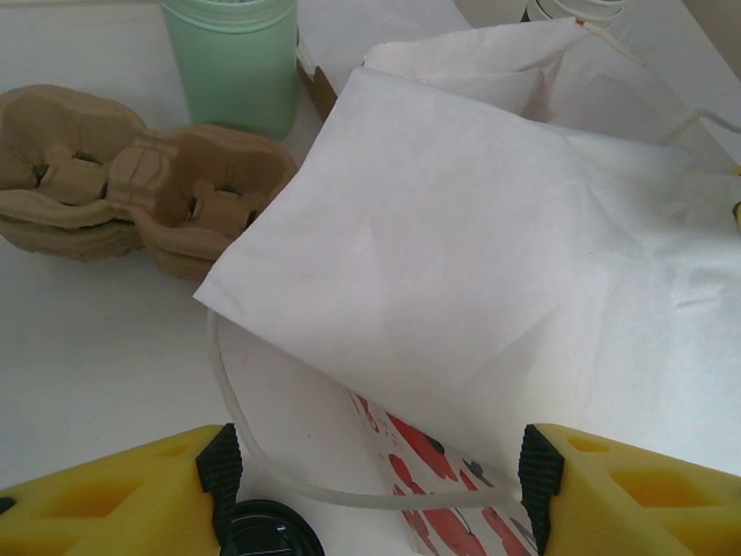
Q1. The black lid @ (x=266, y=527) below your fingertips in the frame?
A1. yes

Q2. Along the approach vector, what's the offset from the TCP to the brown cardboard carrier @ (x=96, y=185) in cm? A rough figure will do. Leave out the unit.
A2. 26

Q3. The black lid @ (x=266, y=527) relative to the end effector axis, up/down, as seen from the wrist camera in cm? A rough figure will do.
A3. 19 down

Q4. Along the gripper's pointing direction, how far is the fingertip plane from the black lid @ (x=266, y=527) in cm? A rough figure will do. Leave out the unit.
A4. 11

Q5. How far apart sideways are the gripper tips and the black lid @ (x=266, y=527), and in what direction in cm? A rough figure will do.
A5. 7 left

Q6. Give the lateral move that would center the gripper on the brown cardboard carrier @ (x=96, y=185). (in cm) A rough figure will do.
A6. 21 left

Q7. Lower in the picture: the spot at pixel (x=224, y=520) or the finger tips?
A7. the spot at pixel (x=224, y=520)

